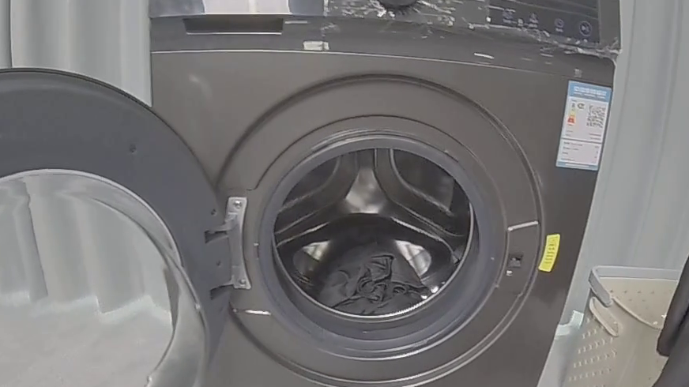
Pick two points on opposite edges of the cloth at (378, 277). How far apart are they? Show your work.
Real size ≈ 18.9 cm
Opposite edges: (320, 289), (414, 270)
Apparent size = sqrt((414 - 320)^2 + (289 - 270)^2) = 96 px
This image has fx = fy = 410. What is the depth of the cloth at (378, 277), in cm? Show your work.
Depth = focal length * real size / apparent size = 410 * 18.9 / 96 = 80.7 cm
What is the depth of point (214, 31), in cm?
46.4
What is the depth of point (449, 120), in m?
0.498
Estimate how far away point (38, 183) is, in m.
0.315
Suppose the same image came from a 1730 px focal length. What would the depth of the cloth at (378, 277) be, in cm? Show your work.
Depth = focal length * real size / apparent size = 1730 * 18.9 / 96 = 340.6 cm
